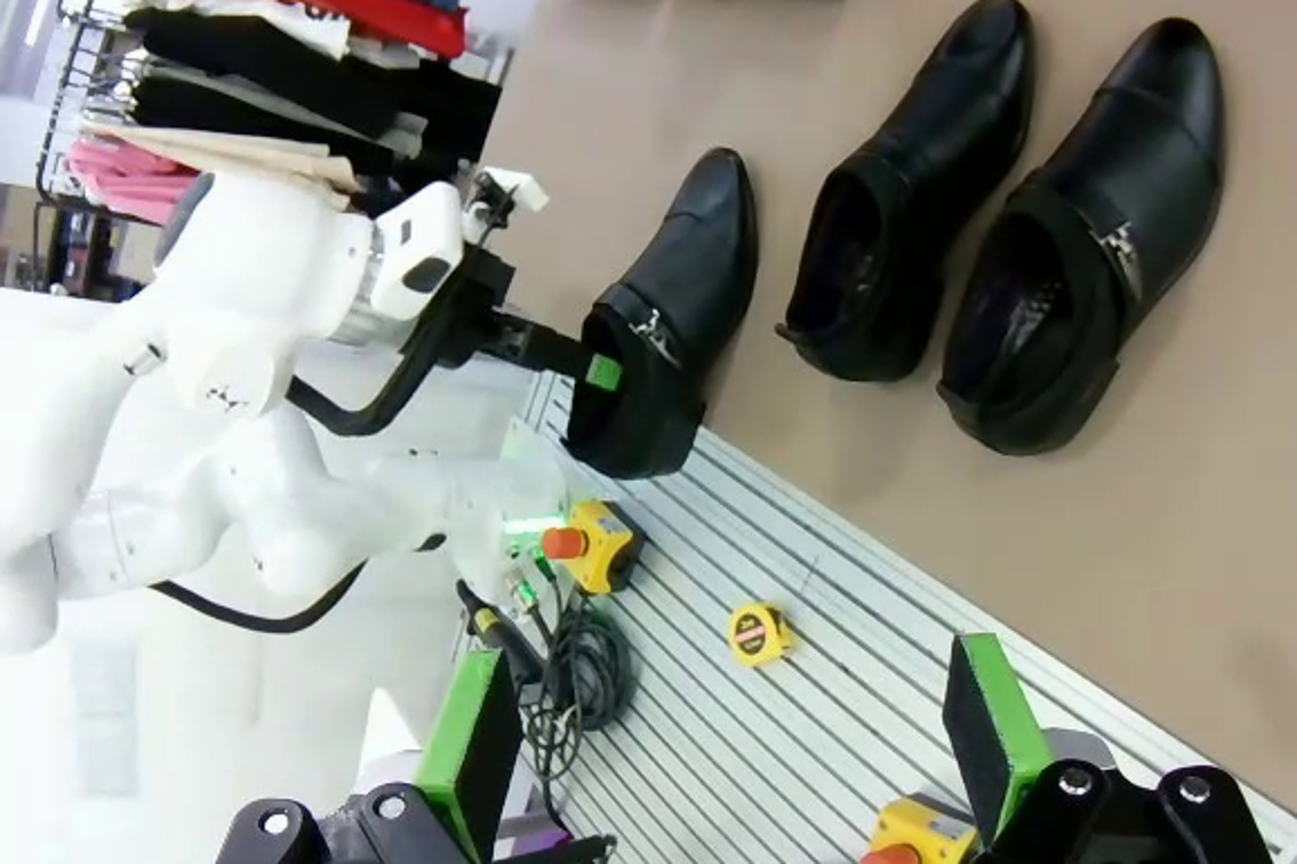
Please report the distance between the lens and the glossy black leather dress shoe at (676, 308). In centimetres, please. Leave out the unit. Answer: 60.9
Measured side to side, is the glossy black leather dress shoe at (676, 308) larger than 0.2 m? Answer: No
